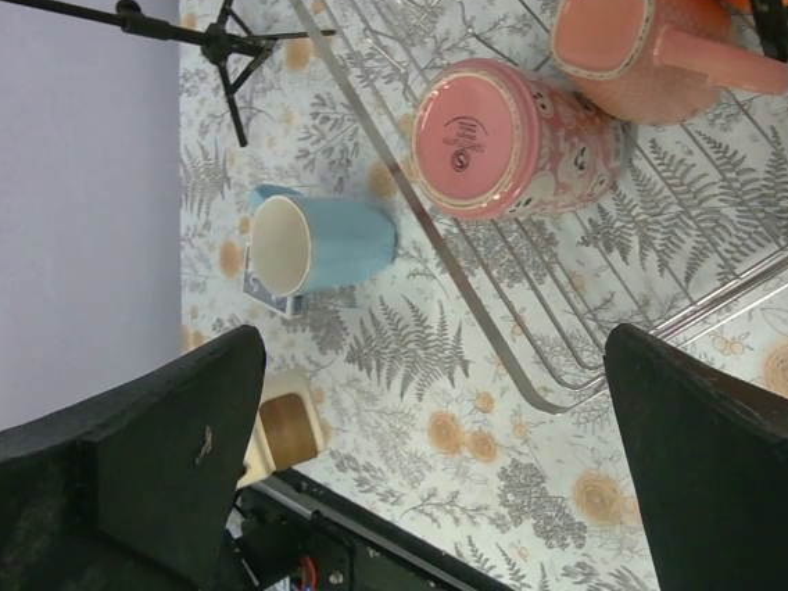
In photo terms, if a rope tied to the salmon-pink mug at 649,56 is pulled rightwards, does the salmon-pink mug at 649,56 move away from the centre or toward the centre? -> away from the centre
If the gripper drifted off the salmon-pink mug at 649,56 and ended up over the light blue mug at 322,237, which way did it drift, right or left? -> left
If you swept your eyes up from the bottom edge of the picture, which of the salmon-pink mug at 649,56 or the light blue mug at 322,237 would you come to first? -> the light blue mug
